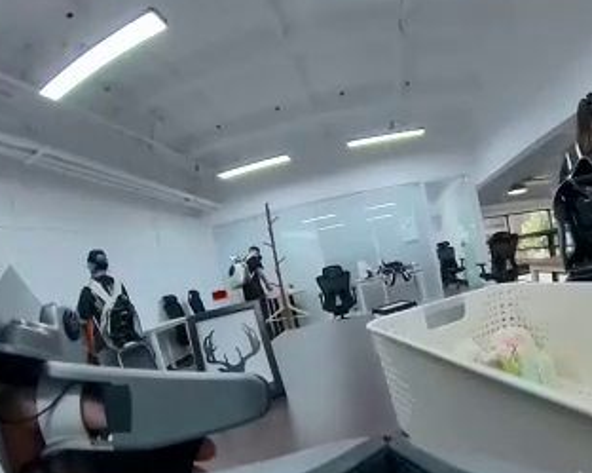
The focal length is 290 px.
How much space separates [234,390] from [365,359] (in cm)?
54.3

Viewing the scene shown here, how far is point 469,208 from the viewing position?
15.489 ft

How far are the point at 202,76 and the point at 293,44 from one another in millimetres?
1246

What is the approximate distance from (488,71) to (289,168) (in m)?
3.819

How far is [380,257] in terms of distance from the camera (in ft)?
16.638

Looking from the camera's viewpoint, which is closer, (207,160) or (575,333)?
(575,333)

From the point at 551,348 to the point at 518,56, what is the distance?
157.84 inches

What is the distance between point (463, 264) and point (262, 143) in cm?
442.7

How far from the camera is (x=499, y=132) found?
355.7cm

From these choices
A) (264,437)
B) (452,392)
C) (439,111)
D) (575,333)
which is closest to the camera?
(452,392)

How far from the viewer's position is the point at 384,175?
17.220ft

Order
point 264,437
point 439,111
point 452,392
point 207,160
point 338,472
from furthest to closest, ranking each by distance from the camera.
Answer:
point 207,160, point 439,111, point 264,437, point 452,392, point 338,472

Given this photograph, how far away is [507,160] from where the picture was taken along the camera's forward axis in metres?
3.484

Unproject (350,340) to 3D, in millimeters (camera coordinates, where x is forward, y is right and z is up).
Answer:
(800, 149, -306)

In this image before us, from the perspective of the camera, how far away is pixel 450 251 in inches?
187.07

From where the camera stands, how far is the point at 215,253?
614.5 centimetres

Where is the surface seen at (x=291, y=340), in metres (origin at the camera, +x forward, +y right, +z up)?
(0.997, -0.029, -0.366)

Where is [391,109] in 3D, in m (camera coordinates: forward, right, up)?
(4.746, 1.524, 2.257)

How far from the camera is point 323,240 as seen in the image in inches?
212.98

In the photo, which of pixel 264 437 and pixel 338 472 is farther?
pixel 264 437

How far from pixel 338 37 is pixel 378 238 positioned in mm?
3248

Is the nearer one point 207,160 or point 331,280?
point 331,280

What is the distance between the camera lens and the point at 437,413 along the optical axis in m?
0.183
